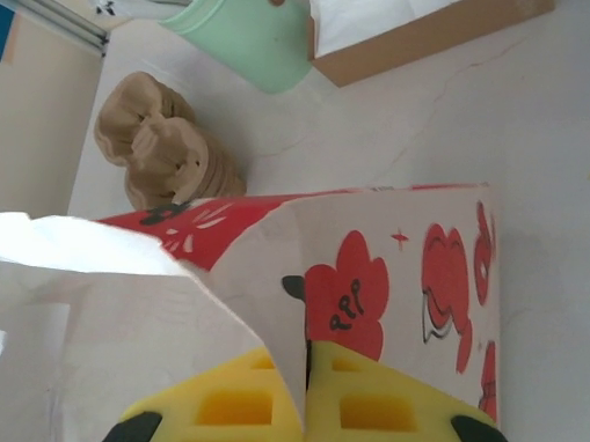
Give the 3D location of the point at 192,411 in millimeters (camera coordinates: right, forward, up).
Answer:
(-15, 66, -27)

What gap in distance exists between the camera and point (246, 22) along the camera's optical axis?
1.402ft

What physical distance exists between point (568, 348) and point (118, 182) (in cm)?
60.7

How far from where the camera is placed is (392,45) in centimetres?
40.3

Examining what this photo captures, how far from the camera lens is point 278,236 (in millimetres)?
88

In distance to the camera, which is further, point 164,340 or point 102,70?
point 102,70

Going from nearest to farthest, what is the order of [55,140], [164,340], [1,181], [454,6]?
[164,340] → [454,6] → [1,181] → [55,140]

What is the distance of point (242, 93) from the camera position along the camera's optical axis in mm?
563

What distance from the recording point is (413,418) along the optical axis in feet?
0.216

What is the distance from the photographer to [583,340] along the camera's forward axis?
30.1cm

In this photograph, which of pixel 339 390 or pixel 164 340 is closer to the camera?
pixel 339 390

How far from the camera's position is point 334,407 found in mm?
68

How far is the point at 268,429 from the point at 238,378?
0.047ft

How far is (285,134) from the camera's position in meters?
0.503

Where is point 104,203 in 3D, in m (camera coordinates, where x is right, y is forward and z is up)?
(-0.290, 0.695, 0.028)

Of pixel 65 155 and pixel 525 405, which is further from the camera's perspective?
pixel 65 155

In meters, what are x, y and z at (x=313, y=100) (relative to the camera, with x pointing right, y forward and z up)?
(0.020, 0.491, 0.132)

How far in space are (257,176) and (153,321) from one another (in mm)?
361

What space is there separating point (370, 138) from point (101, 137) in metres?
0.326

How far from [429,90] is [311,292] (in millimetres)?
359

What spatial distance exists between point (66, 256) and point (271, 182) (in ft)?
1.334

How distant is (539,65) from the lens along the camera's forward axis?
13.97 inches

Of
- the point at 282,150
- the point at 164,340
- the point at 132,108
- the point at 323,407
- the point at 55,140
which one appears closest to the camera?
the point at 323,407
